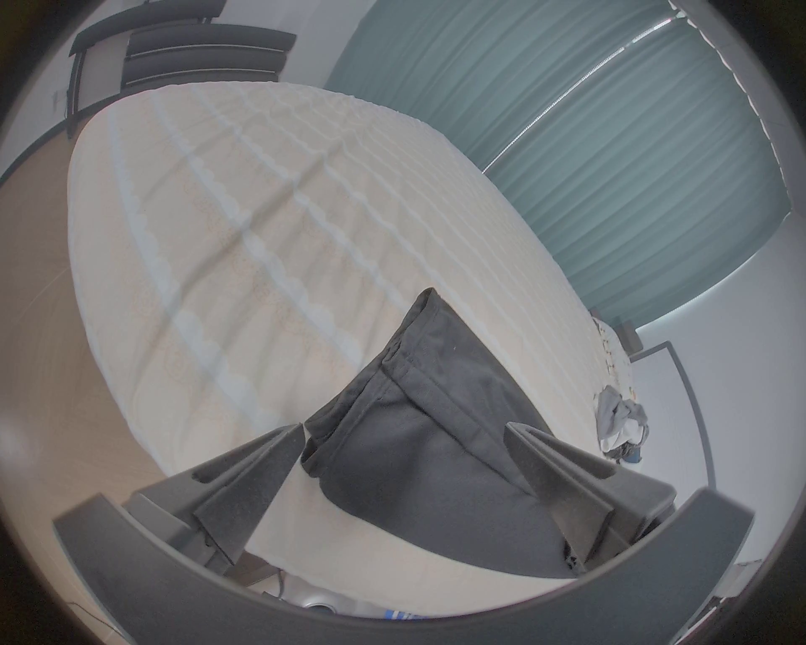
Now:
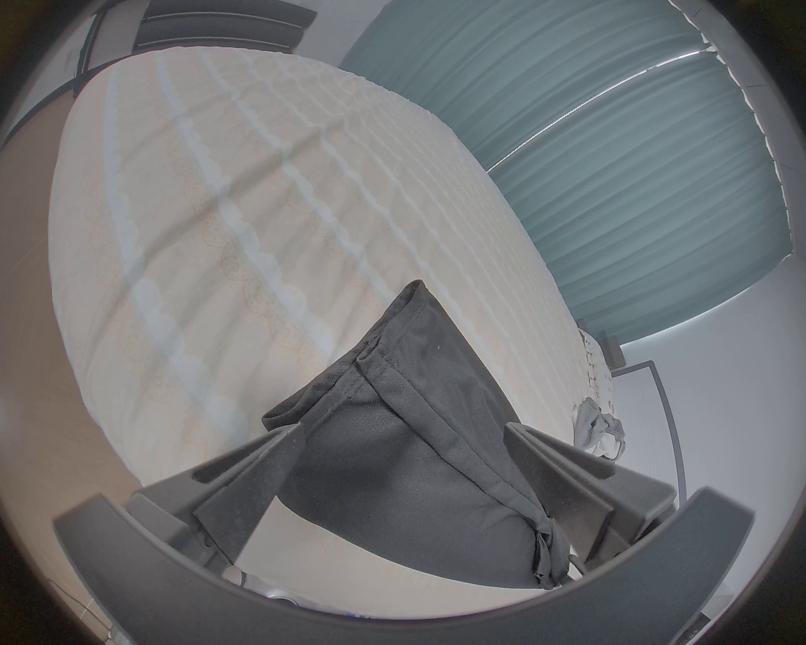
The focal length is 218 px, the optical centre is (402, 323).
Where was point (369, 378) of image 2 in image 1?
[395, 379]
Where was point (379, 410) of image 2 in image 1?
[406, 408]
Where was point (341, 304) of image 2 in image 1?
[364, 317]
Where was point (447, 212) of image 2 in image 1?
[449, 219]
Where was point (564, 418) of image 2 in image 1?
[585, 407]
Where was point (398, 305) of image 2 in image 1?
[414, 313]
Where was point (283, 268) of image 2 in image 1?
[308, 289]
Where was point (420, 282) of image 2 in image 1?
[431, 290]
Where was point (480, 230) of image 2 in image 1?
[483, 232]
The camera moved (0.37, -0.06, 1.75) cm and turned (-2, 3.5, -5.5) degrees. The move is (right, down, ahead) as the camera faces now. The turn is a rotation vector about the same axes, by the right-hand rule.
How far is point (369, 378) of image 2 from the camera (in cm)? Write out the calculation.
Same point in image 1: (395, 379)
Lens distortion: small
With the camera's turn undone = (395, 379) rotated by (2, -3.5, 5.5) degrees = (377, 370)
Shift in x = 377 − 369 = 8 px, too small to triangulate
Depth by eye ≈ 13.2 cm
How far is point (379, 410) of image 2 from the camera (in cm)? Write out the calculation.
Same point in image 1: (406, 408)
Lens distortion: small
With the camera's turn undone = (406, 408) rotated by (2, -3.5, 5.5) degrees = (385, 399)
Shift in y = 399 − 410 = -11 px
Pixels from centre = 399 − 323 = 76 px
Depth = (focal length × move down − pixels from centre × move ahead) / shift = (218 × (-0.06) − 76 × 1.75) / (-11) = (-13.08 − 133) / (-11) = -146.08 / (-11) = 13.3 cm
